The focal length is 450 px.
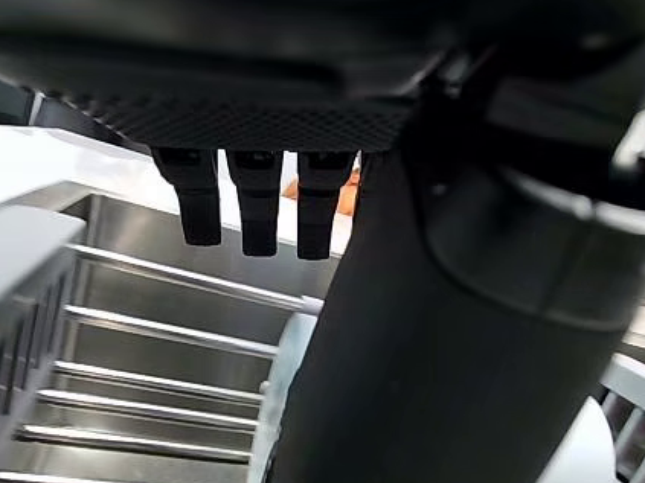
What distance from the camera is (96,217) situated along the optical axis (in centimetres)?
33.3

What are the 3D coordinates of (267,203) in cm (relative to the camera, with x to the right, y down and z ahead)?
(-1.8, -1.3, 15.1)

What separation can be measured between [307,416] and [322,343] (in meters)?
0.013

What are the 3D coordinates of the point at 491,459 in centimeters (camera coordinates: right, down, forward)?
(2.3, 2.9, 6.1)

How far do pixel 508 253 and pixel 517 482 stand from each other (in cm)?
3.5

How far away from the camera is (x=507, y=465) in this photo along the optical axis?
2.42 inches

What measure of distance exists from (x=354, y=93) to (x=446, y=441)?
47 mm

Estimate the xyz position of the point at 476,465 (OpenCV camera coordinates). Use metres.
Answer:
(0.021, 0.030, 0.061)

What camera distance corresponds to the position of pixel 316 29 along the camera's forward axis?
4.8 cm

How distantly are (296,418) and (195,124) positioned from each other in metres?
0.050

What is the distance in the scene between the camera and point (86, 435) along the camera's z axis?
0.555ft

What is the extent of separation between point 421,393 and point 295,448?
0.028 metres

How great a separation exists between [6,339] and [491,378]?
145mm

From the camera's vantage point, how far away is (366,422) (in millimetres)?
64

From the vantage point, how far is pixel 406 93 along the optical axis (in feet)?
0.184

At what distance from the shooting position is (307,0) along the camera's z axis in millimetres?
46

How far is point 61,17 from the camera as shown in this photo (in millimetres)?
46

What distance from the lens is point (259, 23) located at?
4.8 cm
